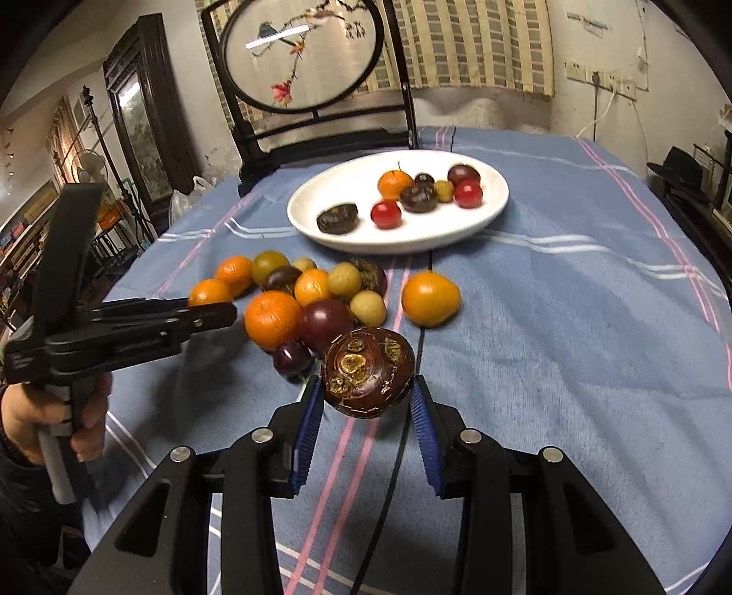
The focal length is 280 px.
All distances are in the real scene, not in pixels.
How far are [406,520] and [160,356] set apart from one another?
0.15 m

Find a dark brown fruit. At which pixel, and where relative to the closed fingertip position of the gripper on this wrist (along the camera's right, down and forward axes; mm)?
[367, 372], offset (-1, -12, -20)

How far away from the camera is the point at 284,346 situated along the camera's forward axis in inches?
7.02

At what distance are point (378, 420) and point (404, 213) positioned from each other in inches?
9.01

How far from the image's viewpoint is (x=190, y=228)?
426mm

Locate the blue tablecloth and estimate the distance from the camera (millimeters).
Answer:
[572,348], 157 millimeters

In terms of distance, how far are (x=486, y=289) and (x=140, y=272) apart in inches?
20.06

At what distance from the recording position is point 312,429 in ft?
0.30

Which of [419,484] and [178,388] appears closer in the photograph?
[419,484]

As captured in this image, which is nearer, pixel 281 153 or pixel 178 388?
pixel 178 388

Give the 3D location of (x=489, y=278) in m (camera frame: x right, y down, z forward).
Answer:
(0.097, -0.026, 0.210)

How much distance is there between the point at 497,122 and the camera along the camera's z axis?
83.4 centimetres

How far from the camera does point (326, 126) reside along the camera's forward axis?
104.6 centimetres

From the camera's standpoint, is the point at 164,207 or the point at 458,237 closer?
the point at 458,237

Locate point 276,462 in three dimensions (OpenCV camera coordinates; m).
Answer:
(-0.026, 0.043, 0.068)

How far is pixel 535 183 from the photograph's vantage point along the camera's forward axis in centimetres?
32.1

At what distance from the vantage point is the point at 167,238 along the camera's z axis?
16.54 inches

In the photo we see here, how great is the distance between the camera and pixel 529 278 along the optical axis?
8.22 inches

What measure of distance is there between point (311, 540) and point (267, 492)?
0.302 feet
